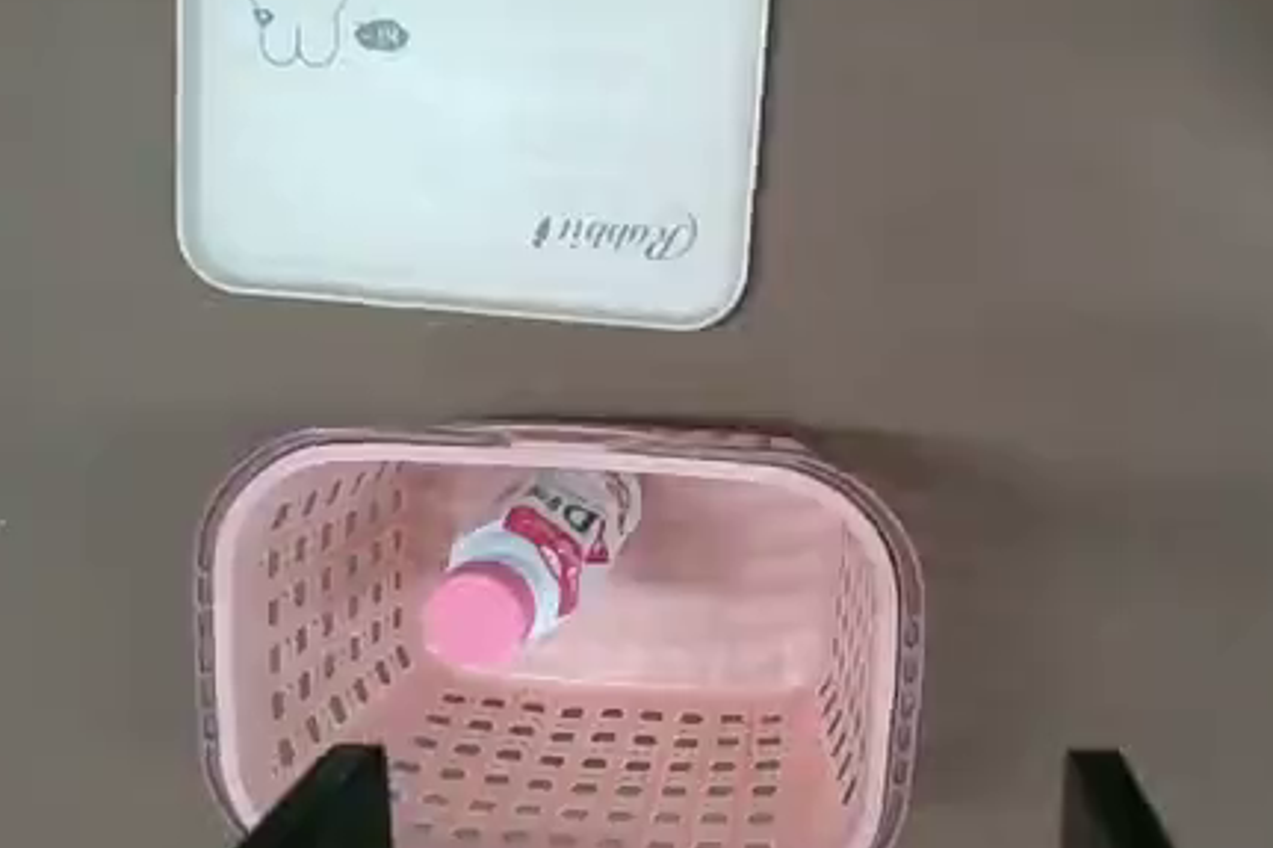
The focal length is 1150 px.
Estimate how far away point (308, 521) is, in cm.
52.2
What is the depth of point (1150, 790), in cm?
65.4
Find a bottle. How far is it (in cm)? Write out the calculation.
Position in the image: (562, 527)
Edge pixels: (491, 521), (574, 609)
Size in pixels = sqrt((574 - 491)^2 + (609 - 521)^2) = 121 px
True size ≈ 5.1 cm
Distance = focal length * true size / size in pixels = 1150 * 5.1 / 121 = 48.5 cm
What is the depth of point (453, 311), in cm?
62.2
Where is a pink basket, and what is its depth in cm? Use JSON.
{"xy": [701, 740], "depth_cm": 61.5}
